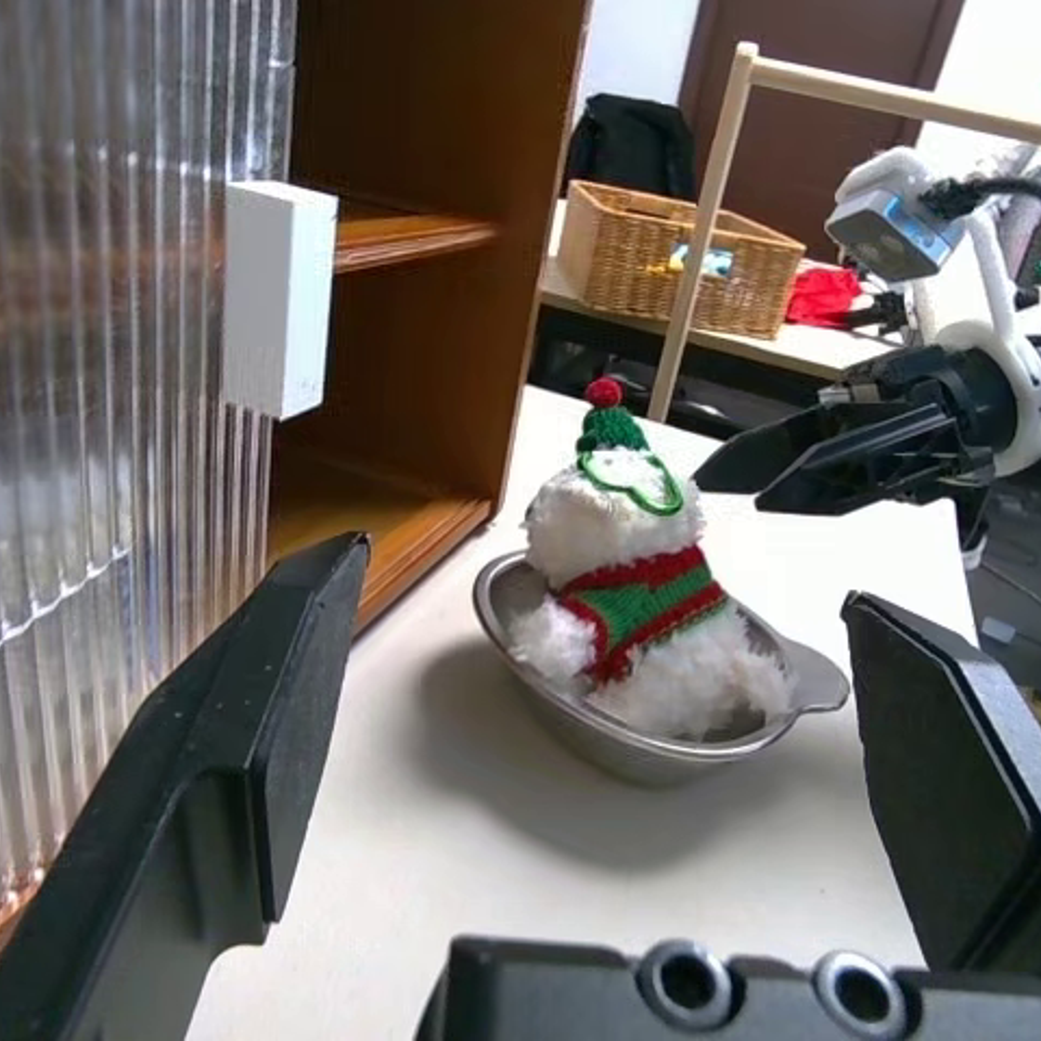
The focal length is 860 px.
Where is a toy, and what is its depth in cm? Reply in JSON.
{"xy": [636, 630], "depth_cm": 32.5}
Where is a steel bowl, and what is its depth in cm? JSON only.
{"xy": [510, 590], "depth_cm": 36.1}
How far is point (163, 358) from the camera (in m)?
0.191
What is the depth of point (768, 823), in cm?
32.5
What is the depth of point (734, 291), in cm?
102.6
